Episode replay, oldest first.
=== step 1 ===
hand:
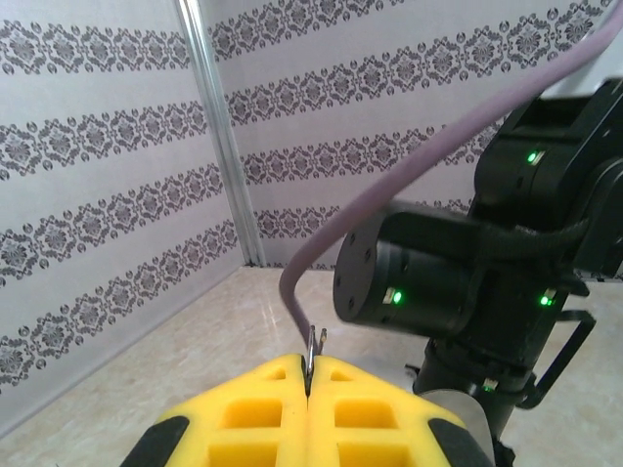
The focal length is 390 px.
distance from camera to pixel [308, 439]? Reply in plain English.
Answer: About 5.9 cm from the camera.
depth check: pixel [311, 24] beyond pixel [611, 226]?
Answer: yes
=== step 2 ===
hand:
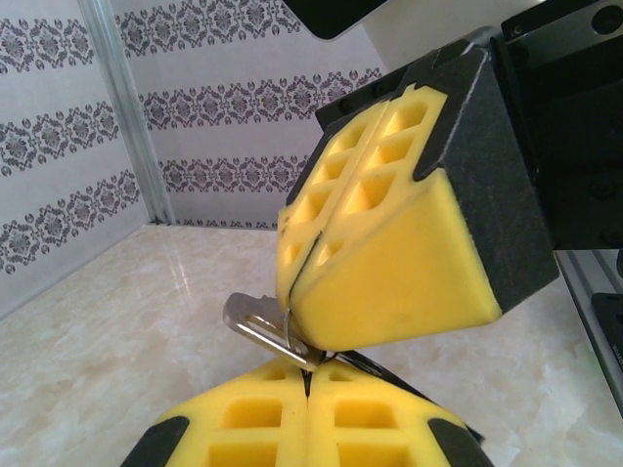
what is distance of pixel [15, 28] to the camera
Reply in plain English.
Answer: Close to 56.0 cm.
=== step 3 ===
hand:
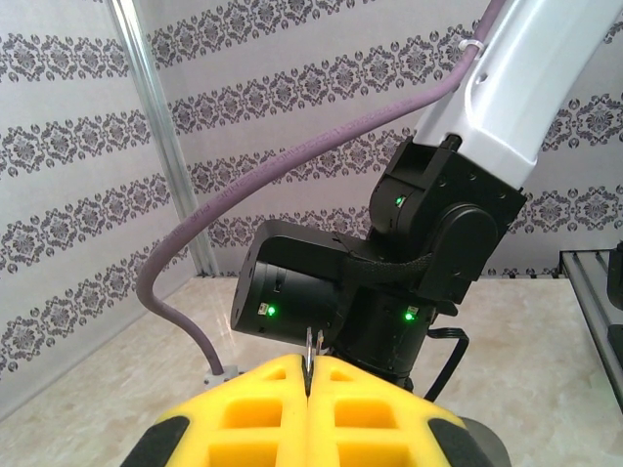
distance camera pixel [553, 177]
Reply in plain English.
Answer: About 59.3 cm from the camera.
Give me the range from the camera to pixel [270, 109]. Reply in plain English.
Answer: It's 73.1 cm away.
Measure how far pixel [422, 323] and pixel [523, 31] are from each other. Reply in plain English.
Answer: 16.7 cm or so.
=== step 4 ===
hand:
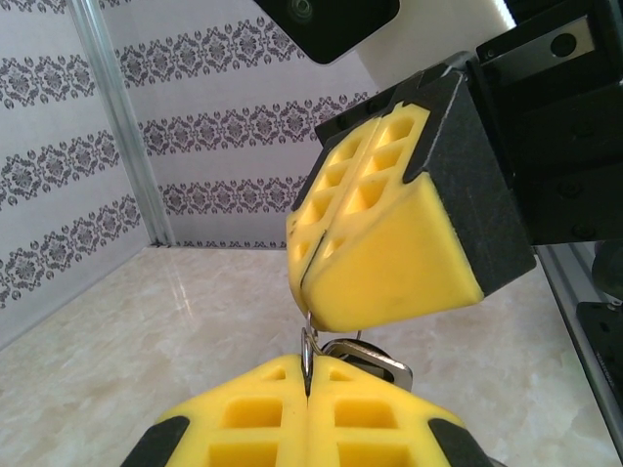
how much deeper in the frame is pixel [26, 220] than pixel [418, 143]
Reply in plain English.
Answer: About 50.4 cm.
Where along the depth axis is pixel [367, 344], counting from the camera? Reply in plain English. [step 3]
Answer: That's 23.2 cm.
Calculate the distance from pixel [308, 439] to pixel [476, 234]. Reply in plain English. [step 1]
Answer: About 15.7 cm, straight-line.
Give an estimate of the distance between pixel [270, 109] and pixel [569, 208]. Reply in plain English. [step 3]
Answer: Straight line: 53.6 cm.
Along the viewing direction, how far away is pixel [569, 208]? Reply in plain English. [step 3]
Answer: Close to 60.2 cm.
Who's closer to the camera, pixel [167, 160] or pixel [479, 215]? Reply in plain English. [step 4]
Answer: Pixel [479, 215], it seems.
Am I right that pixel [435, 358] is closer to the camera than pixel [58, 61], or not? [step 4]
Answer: yes
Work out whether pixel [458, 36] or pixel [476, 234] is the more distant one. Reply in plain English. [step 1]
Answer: That would be pixel [458, 36].
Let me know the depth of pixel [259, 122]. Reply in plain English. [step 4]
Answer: Depth: 69.0 cm.
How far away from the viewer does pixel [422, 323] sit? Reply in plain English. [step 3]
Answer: Somewhere near 23.1 cm.
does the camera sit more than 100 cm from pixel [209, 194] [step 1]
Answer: no
